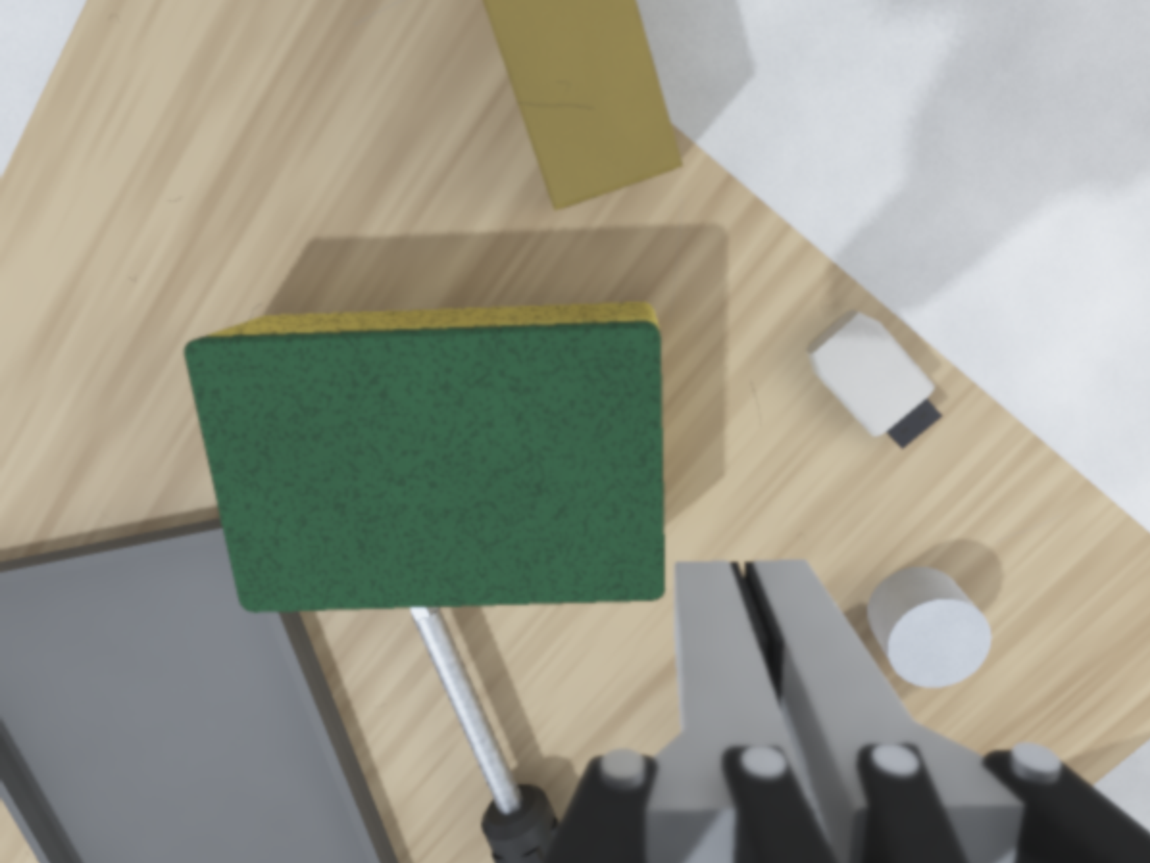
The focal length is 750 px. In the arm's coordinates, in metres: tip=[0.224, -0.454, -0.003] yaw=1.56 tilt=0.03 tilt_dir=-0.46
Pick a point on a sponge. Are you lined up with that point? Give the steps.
Sponge: at (437, 456)
Going straight down, the gripper lands at: (695, 444)
Error right in the picture ≈ -0.065 m
Error up in the picture ≈ 0.010 m
Picture right, in the arm's axes = (cos(yaw), sin(yaw)) = (cos(1.56), sin(1.56)) = (0.011, 1.000)
Picture up, in the arm's axes = (-sin(yaw), cos(yaw)) = (-1.000, 0.011)
Move = error right · picture right + error up · picture up = -0.065 · (0.011, 1.000) + 0.010 · (-1.000, 0.011) = (-0.011, -0.065) m
Goal = tip + move = (0.224, -0.454) + (-0.011, -0.065) = (0.213, -0.519) m
Length of the move = √((-0.011)² + (-0.065)²) = 0.066 m
Lined up (within 0.02 m)? 0.066 ≥ 0.02, so no
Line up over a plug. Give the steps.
Plug: at (874, 377)
Going straight down, the gripper lands at: (695, 444)
Error right in the picture ≈ 0.046 m
Error up in the picture ≈ 0.022 m
Picture right, in the arm's axes = (cos(yaw), sin(yaw)) = (cos(1.56), sin(1.56)) = (0.011, 1.000)
Picture up, in the arm's axes = (-sin(yaw), cos(yaw)) = (-1.000, 0.011)
Move = error right · picture right + error up · picture up = 0.046 · (0.011, 1.000) + 0.022 · (-1.000, 0.011) = (-0.021, 0.046) m
Goal = tip + move = (0.224, -0.454) + (-0.021, 0.046) = (0.203, -0.408) m
Length of the move = √((-0.021)² + 0.046²) = 0.051 m
Lined up already (within 0.02 m)? 0.051 ≥ 0.02, so no
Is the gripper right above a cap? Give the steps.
Cap: at (927, 627)
Going straight down, the gripper lands at: (695, 444)
Error right in the picture ≈ 0.066 m
Error up in the picture ≈ -0.048 m
Picture right, in the arm's axes = (cos(yaw), sin(yaw)) = (cos(1.56), sin(1.56)) = (0.011, 1.000)
Picture up, in the arm's axes = (-sin(yaw), cos(yaw)) = (-1.000, 0.011)
Move = error right · picture right + error up · picture up = 0.066 · (0.011, 1.000) + (-0.048) · (-1.000, 0.011) = (0.049, 0.065) m
Goal = tip + move = (0.224, -0.454) + (0.049, 0.065) = (0.273, -0.389) m
Length of the move = √(0.049² + 0.065²) = 0.081 m
Lined up (within 0.02 m)? 0.081 ≥ 0.02, so no
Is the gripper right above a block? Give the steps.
Block: at (583, 85)
Going straight down, the gripper lands at: (695, 444)
Error right in the picture ≈ -0.029 m
Error up in the picture ≈ 0.090 m
Picture right, in the arm's axes = (cos(yaw), sin(yaw)) = (cos(1.56), sin(1.56)) = (0.011, 1.000)
Picture up, in the arm's axes = (-sin(yaw), cos(yaw)) = (-1.000, 0.011)
Move = error right · picture right + error up · picture up = -0.029 · (0.011, 1.000) + 0.090 · (-1.000, 0.011) = (-0.090, -0.028) m
Goal = tip + move = (0.224, -0.454) + (-0.090, -0.028) = (0.134, -0.482) m
Length of the move = √((-0.090)² + (-0.028)²) = 0.094 m
Lined up (within 0.02 m)? 0.094 ≥ 0.02, so no
